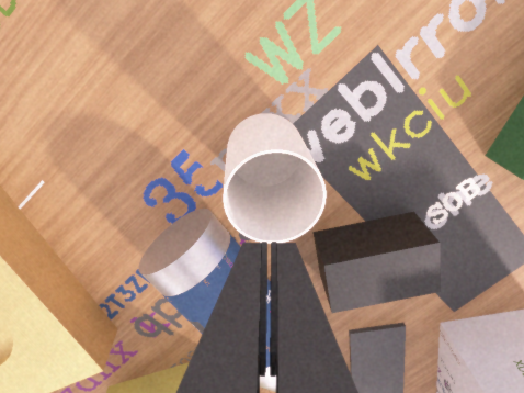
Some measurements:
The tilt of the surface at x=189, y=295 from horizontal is 9°.
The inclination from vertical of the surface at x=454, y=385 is 0°.
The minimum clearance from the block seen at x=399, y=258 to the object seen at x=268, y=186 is 3.4 centimeters.
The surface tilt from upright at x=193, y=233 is 0°.
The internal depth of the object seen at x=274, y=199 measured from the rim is 5.2 centimeters.
